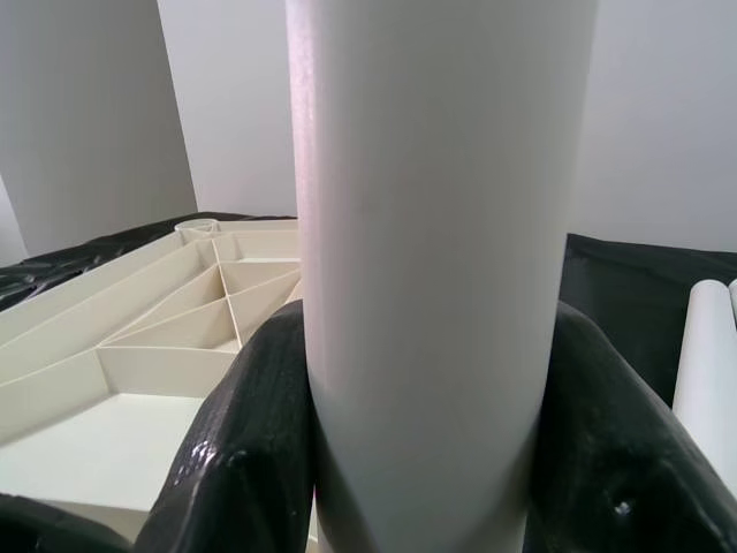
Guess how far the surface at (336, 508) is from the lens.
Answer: 6.8 cm
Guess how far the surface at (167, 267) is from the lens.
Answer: 39.4 cm
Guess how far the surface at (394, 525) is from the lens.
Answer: 6.3 cm
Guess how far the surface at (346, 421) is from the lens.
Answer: 6.1 cm
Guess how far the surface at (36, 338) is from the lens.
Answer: 25.9 cm
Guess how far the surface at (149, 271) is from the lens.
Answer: 37.4 cm
